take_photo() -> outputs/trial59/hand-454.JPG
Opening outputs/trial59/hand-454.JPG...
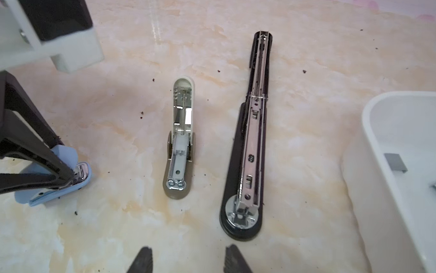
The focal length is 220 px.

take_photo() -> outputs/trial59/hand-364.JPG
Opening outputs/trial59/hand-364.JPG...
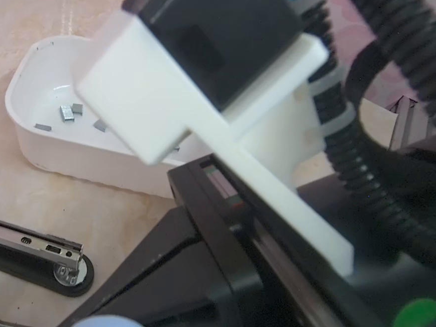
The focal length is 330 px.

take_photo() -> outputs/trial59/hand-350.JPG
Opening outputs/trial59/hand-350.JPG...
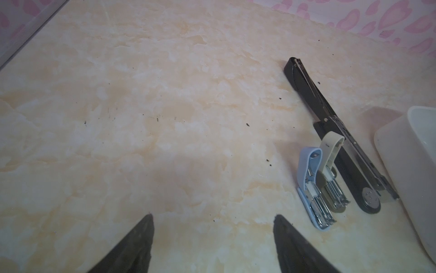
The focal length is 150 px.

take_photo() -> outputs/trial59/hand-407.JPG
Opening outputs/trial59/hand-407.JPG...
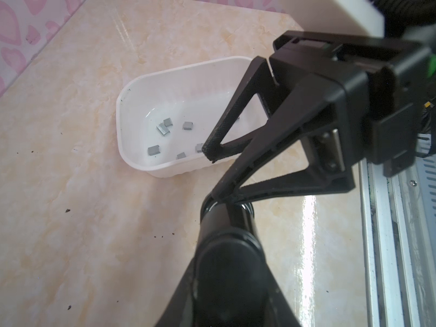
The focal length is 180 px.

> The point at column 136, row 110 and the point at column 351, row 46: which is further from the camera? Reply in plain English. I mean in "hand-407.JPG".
Between the point at column 136, row 110 and the point at column 351, row 46, the more distant from the lens is the point at column 136, row 110.
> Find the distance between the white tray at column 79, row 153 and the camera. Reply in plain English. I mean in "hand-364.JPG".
The range from the camera to the white tray at column 79, row 153 is 291 millimeters.
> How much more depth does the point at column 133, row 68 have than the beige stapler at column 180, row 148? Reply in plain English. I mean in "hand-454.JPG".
Taking the beige stapler at column 180, row 148 as the reference, the point at column 133, row 68 is farther away by 109 millimeters.
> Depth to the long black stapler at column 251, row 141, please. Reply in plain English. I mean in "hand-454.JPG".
The depth of the long black stapler at column 251, row 141 is 219 millimeters.
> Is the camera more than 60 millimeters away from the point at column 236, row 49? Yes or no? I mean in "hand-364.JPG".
yes
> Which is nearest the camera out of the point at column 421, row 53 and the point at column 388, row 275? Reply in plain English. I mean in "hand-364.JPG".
Depth-wise, of the point at column 421, row 53 and the point at column 388, row 275, the nearer is the point at column 421, row 53.
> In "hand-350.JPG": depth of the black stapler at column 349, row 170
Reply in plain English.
The camera is separated from the black stapler at column 349, row 170 by 249 millimeters.
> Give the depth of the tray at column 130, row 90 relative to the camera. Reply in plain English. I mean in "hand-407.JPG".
The depth of the tray at column 130, row 90 is 305 millimeters.
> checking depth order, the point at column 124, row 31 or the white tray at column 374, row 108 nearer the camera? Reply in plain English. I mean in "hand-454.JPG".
Between the point at column 124, row 31 and the white tray at column 374, row 108, the one more in the foreground is the white tray at column 374, row 108.
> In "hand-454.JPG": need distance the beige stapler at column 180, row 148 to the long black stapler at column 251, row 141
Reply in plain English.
In the real scene, the beige stapler at column 180, row 148 and the long black stapler at column 251, row 141 are separated by 71 millimeters, point to point.
